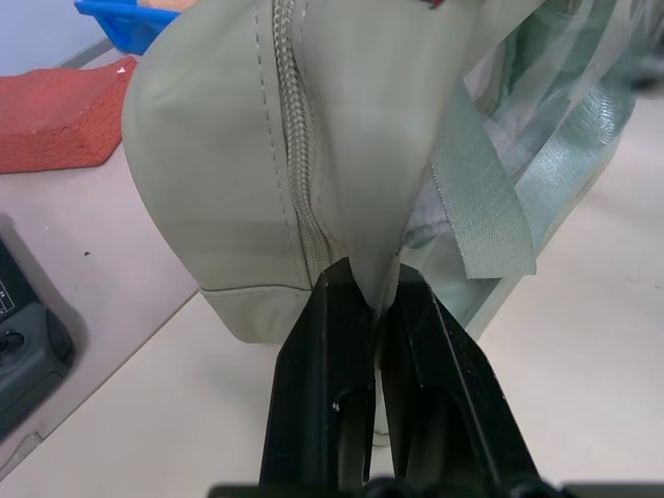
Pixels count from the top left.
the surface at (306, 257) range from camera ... 0.116 meters
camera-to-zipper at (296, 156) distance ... 0.092 meters
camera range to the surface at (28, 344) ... 0.207 meters
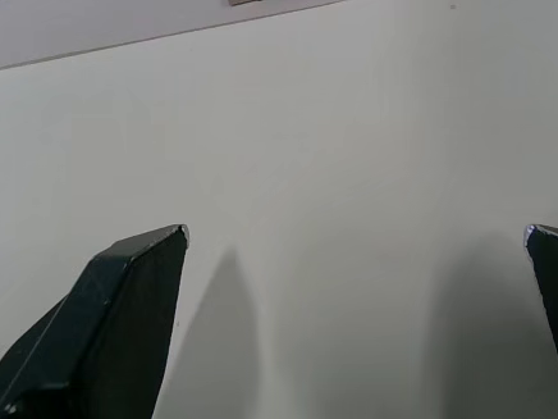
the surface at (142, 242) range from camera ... 0.087 meters
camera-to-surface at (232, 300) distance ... 0.115 meters
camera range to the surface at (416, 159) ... 0.127 meters
